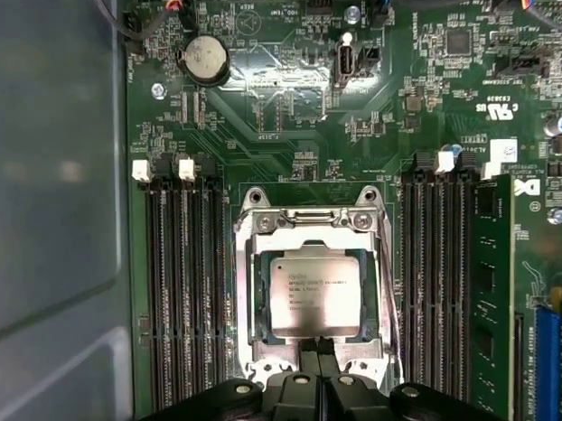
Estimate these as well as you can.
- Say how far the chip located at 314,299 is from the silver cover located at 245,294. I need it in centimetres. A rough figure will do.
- Approximately 3 cm.
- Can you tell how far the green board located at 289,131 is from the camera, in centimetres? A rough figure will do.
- Approximately 17 cm.
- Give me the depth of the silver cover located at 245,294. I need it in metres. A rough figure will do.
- Approximately 0.17 m.
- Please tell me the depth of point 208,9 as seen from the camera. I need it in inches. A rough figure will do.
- Approximately 7 in.
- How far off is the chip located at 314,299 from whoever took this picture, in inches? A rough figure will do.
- Approximately 7 in.
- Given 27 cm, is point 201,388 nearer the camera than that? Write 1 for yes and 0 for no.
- 1
